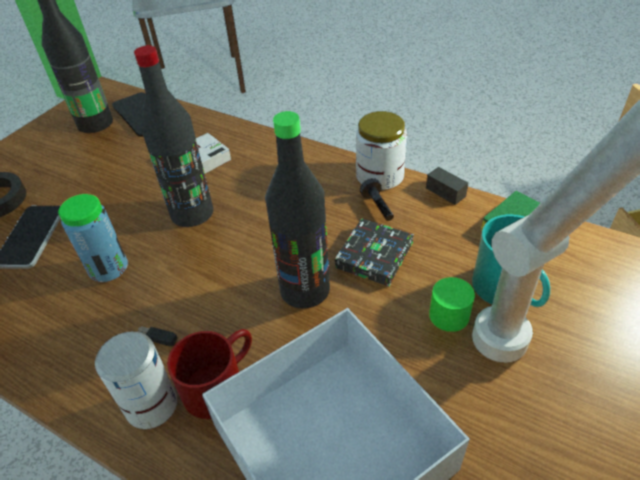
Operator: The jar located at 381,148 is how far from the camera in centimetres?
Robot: 92.3
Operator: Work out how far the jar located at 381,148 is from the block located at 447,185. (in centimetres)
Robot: 13.0
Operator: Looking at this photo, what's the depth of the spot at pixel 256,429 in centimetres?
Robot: 68.7
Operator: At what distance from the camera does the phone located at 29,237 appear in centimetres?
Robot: 94.2
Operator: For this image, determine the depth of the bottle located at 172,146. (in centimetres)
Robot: 83.5
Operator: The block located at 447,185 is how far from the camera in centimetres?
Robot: 94.5
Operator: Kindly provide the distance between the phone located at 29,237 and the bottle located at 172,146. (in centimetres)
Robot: 32.0
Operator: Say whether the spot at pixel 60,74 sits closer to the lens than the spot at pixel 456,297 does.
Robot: no
